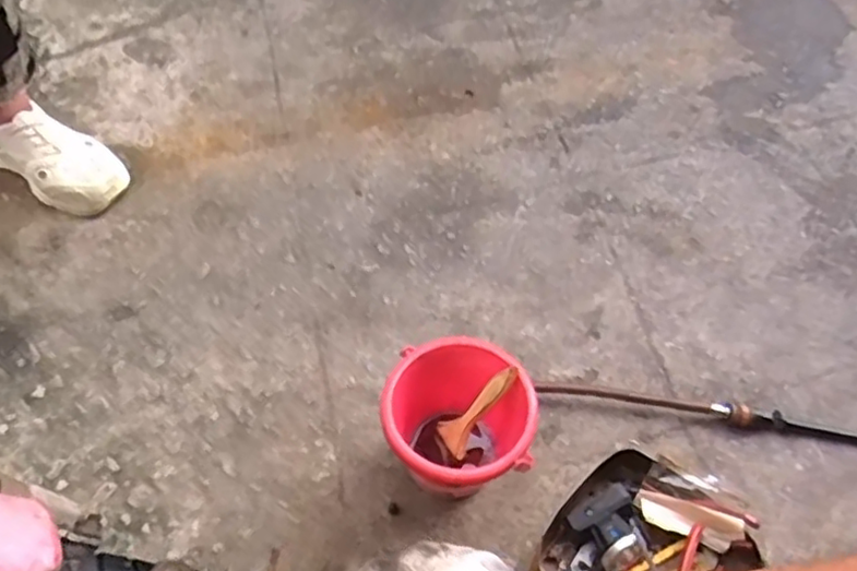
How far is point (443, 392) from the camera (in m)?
0.654
